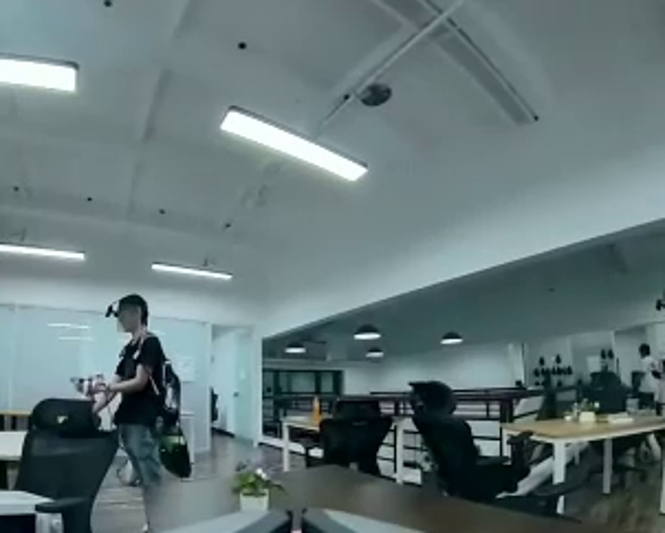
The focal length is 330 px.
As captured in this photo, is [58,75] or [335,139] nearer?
[58,75]

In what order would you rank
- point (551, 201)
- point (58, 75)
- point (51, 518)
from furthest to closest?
1. point (551, 201)
2. point (58, 75)
3. point (51, 518)

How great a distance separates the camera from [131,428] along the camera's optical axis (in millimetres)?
1614

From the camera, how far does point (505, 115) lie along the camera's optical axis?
2779 millimetres

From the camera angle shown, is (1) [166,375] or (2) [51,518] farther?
(1) [166,375]

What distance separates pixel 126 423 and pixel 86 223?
13.209 ft

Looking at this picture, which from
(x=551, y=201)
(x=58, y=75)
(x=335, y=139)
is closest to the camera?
(x=58, y=75)

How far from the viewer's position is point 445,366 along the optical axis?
227.72 inches

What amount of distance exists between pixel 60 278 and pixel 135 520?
430.2 cm

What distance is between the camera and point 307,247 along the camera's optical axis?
5.272 metres

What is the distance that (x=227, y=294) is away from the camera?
5.952 metres

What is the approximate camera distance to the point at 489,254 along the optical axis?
2.903 metres

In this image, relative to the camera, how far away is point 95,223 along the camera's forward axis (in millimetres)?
4281

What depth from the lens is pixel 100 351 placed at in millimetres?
4455

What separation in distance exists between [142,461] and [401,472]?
8.299 ft

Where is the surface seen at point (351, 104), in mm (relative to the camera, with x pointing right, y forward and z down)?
(178, 2966, -1449)

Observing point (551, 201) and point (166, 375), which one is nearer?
point (166, 375)

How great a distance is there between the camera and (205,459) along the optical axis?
162.32 inches

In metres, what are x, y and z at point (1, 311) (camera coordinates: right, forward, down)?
(-5.020, 3.683, 0.398)

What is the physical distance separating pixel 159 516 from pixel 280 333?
5046 millimetres

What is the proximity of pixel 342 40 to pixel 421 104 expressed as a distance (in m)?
0.897

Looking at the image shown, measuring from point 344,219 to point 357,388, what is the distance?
306.1cm

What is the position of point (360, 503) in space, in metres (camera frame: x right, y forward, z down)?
(0.089, 0.765, 0.643)
